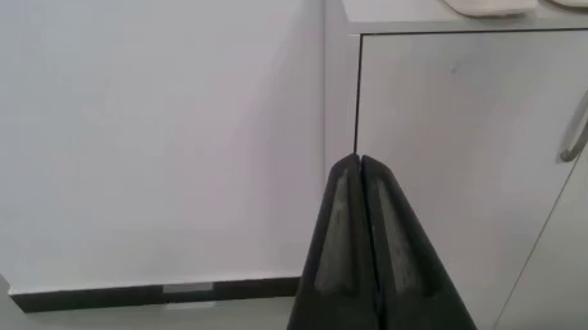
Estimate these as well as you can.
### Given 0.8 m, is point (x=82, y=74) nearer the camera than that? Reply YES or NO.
YES.

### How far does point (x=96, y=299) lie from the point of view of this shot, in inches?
Depth: 27.0 in.

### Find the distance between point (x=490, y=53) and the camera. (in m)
It's roughly 0.238 m from the lens.

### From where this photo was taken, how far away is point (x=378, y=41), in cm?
I'd say 23.4 cm.

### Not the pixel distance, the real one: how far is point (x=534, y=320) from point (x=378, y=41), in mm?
Around 395 mm, point to point.

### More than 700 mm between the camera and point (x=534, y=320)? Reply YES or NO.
NO.

